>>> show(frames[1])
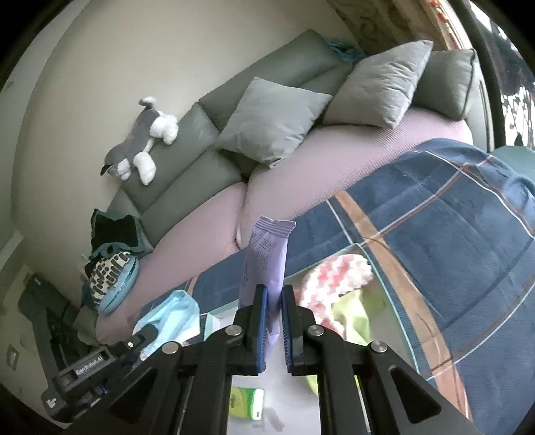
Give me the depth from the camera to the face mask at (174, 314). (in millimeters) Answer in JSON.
{"estimate_mm": 197}
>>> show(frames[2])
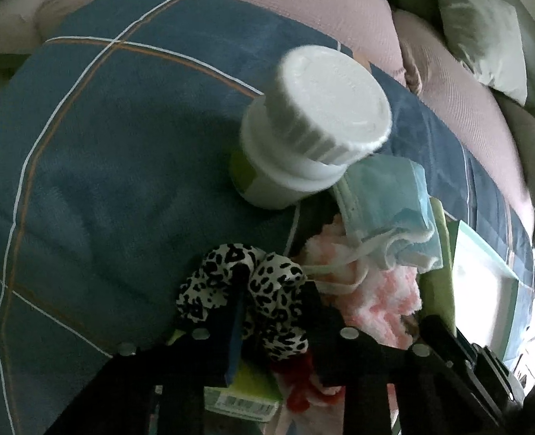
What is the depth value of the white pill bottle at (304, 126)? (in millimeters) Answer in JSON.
{"estimate_mm": 59}
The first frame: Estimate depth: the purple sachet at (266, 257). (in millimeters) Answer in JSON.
{"estimate_mm": 116}
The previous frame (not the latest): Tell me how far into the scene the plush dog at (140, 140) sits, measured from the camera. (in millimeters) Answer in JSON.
{"estimate_mm": 933}
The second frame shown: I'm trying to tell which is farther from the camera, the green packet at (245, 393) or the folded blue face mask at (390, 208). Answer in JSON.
{"estimate": "folded blue face mask"}
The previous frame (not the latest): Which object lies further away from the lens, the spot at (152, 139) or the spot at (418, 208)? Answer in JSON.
{"estimate": "spot at (152, 139)"}
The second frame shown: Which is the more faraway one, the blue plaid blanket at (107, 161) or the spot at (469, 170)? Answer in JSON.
{"estimate": "spot at (469, 170)"}
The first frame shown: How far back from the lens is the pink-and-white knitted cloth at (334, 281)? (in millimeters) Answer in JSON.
{"estimate_mm": 233}
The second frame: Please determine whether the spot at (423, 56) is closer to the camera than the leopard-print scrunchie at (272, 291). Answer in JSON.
{"estimate": false}
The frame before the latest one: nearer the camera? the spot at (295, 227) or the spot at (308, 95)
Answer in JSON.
{"estimate": "spot at (295, 227)"}
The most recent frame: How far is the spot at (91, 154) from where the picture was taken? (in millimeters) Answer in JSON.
{"estimate_mm": 112}
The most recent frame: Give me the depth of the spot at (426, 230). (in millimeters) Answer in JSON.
{"estimate_mm": 101}
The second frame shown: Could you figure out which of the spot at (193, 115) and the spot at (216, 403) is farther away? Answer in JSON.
{"estimate": "spot at (193, 115)"}
